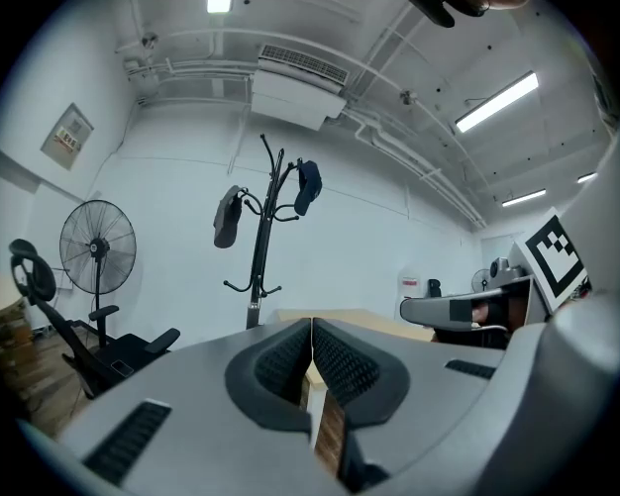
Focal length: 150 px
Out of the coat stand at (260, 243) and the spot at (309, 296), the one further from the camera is the spot at (309, 296).
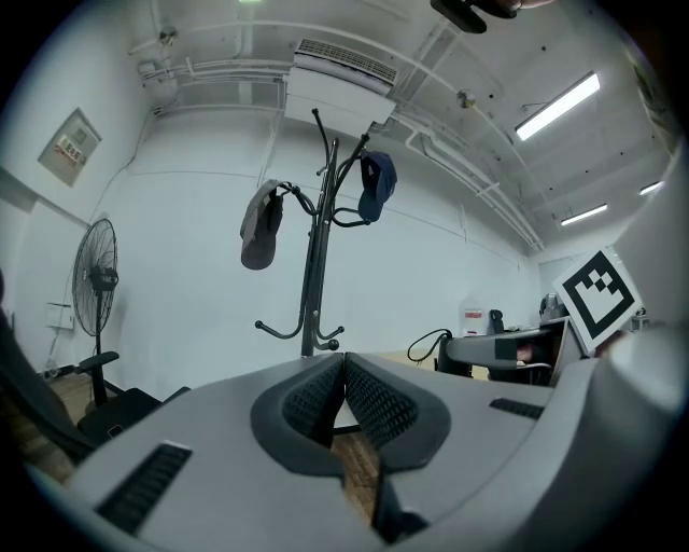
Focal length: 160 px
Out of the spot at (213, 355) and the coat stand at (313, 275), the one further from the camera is the spot at (213, 355).
